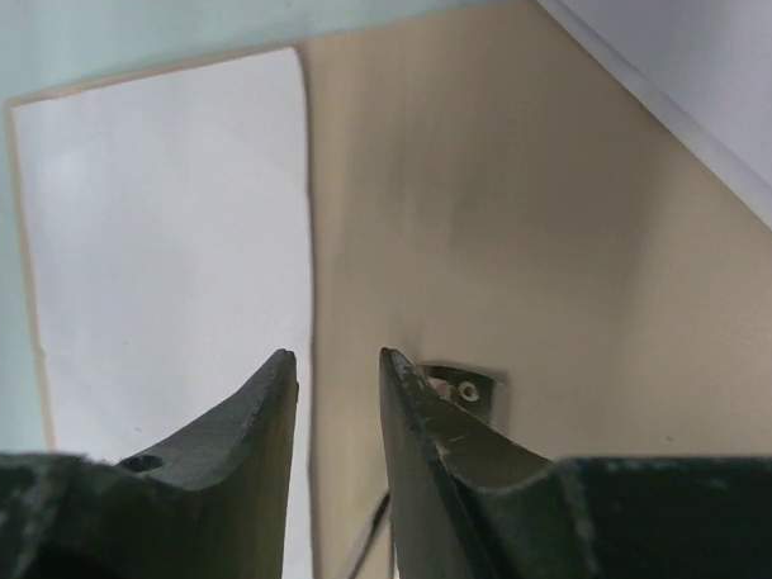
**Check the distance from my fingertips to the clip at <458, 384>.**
4.6 cm

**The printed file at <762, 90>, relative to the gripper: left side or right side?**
right

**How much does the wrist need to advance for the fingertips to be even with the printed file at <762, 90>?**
2.5 cm

